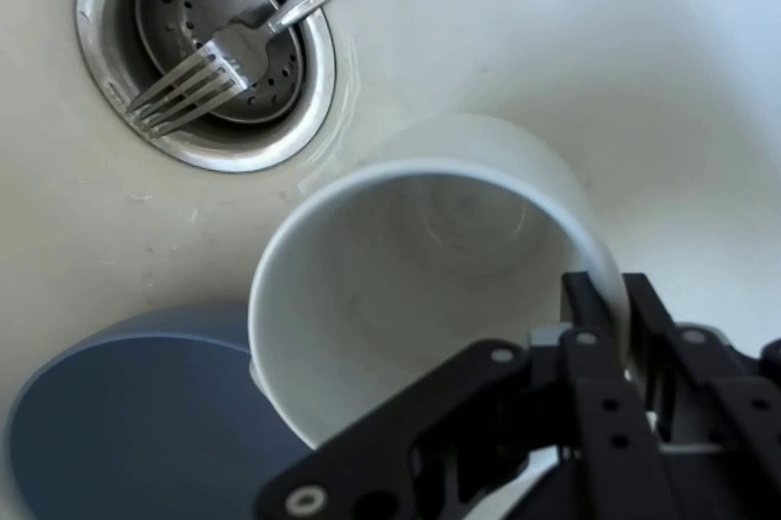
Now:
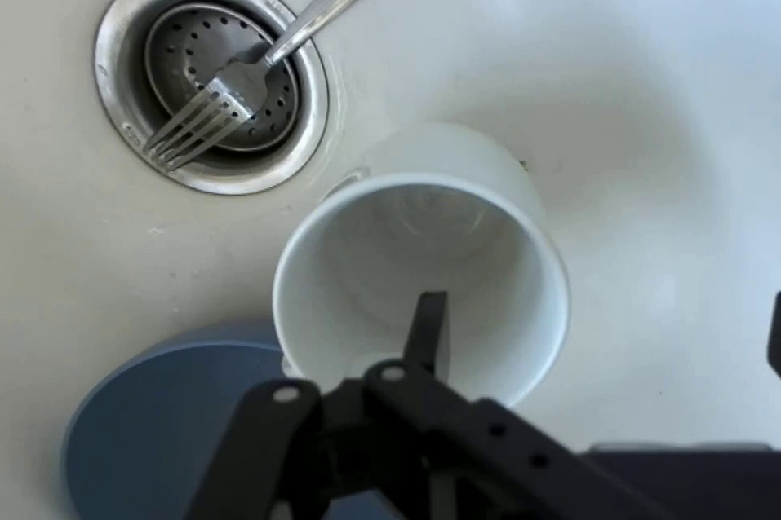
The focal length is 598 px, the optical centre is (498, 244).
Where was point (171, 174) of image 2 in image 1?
[155, 141]
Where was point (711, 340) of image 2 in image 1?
hidden
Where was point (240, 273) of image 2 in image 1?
[223, 256]
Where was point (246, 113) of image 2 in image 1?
[243, 82]
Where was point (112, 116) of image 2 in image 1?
[92, 69]
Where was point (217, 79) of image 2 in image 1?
[212, 42]
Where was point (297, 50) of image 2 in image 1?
[305, 18]
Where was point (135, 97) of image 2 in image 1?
[121, 51]
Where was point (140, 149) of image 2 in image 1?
[123, 109]
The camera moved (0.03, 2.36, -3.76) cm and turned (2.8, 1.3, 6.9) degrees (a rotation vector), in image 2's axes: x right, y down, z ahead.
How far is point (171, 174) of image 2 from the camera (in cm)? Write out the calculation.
Match in image 1: (155, 141)
Lens distortion: small
Corrected for the turn = (155, 141) rotated by (-2.8, -1.3, -6.9) degrees = (130, 213)
Parallax in x = 130 − 171 = -41 px
Pixels from centre = 130 − 498 = -368 px
Depth = (focal length × move right − pixels from centre × move ahead) ÷ parallax = (598 × 0.03 − (-368) × (-3.76)) ÷ (-41) = (17.94 − 1383.68) ÷ (-41) = -1365.74 ÷ (-41) = 33.3 cm
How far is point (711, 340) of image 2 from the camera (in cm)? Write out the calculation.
Match in image 1: hidden, so can't triangulate
Estimated depth ≈ 34.8 cm
